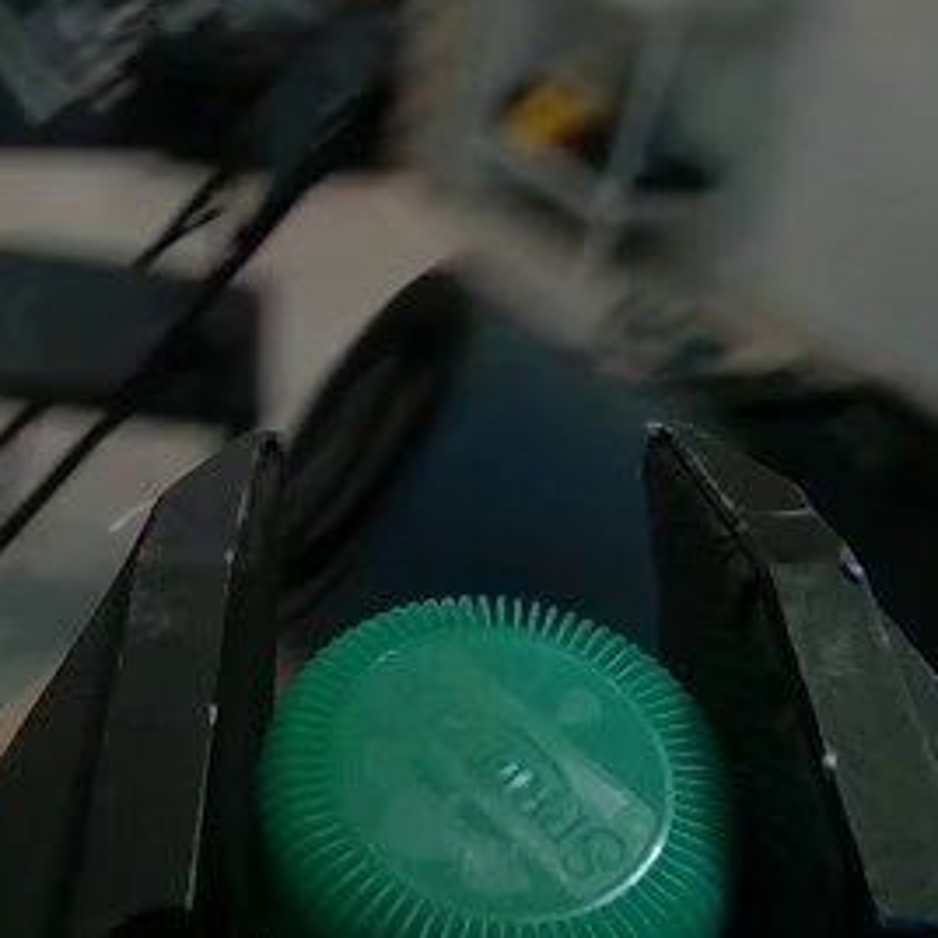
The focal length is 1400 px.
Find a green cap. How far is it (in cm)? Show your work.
Position in the image: (491, 838)
Edge pixels: (267, 868), (729, 868)
Apparent size = 729 − 267 = 462 px
Actual size ≈ 2.5 cm
Depth = focal length × actual size / apparent size = 1400 × 2.5 / 462 = 7.6 cm
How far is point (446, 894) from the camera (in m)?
0.072
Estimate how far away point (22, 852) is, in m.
0.069
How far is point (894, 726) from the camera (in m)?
0.072
